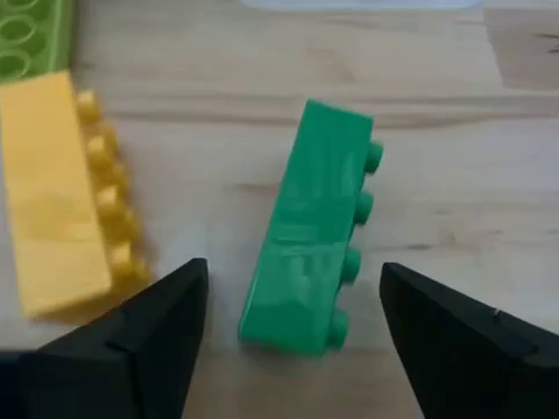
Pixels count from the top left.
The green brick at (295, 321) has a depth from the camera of 8.4 cm.
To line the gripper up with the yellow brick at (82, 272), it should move 5.1 cm left and 1.3 cm up.
